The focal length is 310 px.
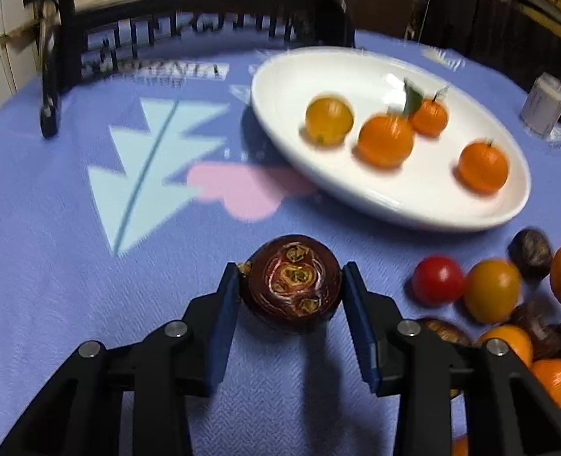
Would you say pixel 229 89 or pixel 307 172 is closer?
pixel 307 172

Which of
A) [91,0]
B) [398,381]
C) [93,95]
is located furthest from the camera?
[91,0]

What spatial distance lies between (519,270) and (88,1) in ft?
4.52

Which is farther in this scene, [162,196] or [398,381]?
[162,196]

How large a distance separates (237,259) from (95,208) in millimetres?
99

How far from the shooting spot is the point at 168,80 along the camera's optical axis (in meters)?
0.28

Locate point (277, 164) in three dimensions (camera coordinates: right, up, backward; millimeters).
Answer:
(-3, 45, -214)

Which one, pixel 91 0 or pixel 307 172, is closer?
pixel 307 172

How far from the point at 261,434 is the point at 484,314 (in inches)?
5.12

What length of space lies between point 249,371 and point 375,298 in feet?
0.23

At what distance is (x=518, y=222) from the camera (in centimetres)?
20.7

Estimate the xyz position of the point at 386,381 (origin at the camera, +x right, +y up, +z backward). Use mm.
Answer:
(26, -40, -67)

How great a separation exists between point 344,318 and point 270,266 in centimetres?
5.9

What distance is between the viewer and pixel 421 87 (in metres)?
0.30

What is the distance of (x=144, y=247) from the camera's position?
0.16 meters

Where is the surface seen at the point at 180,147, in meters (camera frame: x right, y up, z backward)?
(-0.076, 0.059, -0.214)

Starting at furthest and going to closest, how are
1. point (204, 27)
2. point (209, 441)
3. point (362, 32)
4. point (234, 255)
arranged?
point (362, 32) > point (204, 27) > point (234, 255) > point (209, 441)

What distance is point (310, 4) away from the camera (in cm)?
31.9

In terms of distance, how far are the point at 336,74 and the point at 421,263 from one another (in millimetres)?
231

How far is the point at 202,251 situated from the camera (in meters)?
0.16

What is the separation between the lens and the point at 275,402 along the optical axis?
0.12 meters

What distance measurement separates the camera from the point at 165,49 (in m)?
0.29

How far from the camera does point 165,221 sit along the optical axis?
17.3 cm
